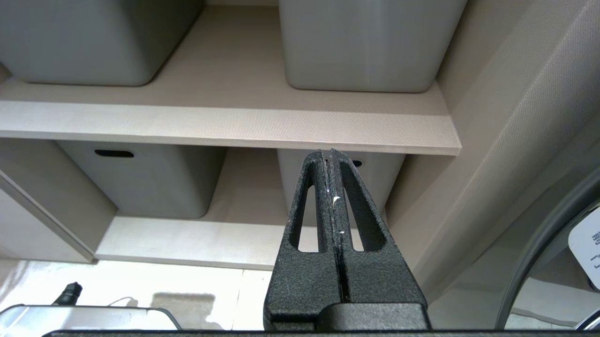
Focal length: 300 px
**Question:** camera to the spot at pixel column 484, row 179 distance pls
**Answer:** Around 0.377 m

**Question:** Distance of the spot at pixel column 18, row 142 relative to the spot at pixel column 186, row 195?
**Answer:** Around 0.315 m

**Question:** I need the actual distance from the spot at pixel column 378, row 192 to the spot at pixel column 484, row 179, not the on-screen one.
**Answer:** Around 0.298 m

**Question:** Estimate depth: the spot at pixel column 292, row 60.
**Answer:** Around 0.443 m

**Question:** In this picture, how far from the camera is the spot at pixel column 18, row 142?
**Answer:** Around 0.523 m

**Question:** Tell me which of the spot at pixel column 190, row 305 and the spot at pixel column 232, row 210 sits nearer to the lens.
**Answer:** The spot at pixel column 190, row 305

